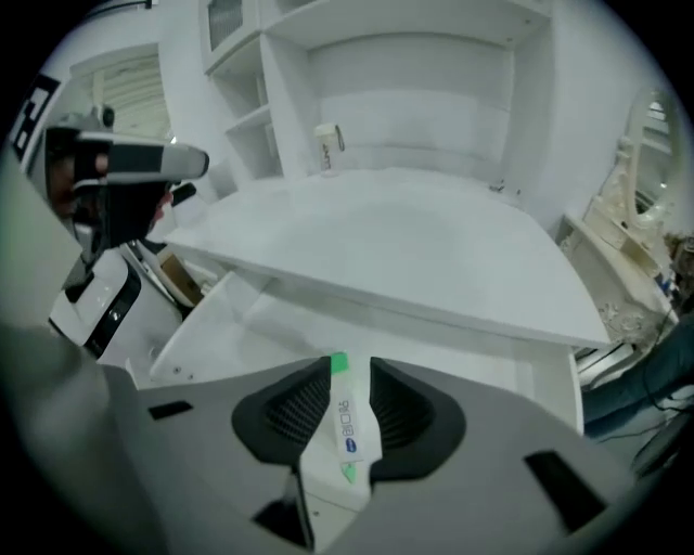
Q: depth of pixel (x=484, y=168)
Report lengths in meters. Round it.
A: The camera is 0.42 meters from pixel (x=484, y=168).
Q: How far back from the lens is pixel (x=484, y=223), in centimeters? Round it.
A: Roughly 23 centimeters.
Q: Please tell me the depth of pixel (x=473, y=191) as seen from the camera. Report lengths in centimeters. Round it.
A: Roughly 35 centimeters.
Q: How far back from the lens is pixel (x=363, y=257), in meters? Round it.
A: I'd estimate 0.18 meters.
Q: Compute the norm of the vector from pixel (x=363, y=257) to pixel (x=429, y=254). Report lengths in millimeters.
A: Approximately 78 millimeters.
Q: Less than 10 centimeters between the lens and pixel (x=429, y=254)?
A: No
